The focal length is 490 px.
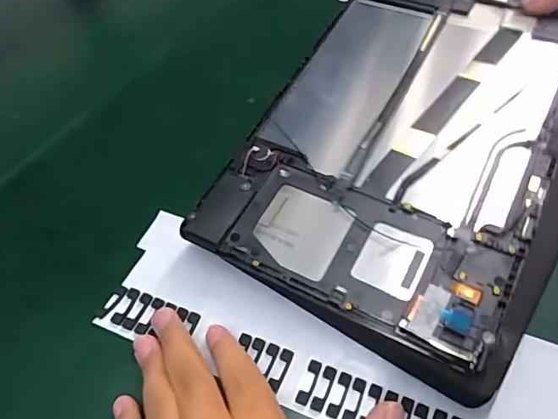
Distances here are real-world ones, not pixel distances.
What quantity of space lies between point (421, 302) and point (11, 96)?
0.53 metres

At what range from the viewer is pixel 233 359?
0.21 m

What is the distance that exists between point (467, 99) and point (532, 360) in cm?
13.7

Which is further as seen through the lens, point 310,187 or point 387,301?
point 310,187

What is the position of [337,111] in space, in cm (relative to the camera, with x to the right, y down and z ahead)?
(3.6, -5.9, 29.5)

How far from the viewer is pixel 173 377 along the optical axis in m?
0.20

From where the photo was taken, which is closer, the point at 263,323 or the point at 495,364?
the point at 495,364

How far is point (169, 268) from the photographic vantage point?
0.25 m

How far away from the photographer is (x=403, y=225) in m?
0.23

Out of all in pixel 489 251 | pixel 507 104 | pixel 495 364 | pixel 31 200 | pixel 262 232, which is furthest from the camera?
pixel 31 200

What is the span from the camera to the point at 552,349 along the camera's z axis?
22.1 cm

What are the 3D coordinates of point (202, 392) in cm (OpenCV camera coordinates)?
(-3.0, 7.2, 19.7)

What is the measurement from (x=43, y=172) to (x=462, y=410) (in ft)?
0.85

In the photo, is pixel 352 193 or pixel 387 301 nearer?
pixel 387 301

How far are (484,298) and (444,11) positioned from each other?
18.6 centimetres

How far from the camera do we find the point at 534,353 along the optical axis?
0.725 feet

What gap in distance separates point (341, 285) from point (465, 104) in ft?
0.41

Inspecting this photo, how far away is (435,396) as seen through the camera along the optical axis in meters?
0.21

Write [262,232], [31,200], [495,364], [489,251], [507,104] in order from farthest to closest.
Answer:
[31,200] → [507,104] → [262,232] → [489,251] → [495,364]

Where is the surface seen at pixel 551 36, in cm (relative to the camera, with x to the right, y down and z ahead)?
(15.8, -10.0, 28.0)

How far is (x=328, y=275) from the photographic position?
222 millimetres

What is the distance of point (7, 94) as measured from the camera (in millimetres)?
553

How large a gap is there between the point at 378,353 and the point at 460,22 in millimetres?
206
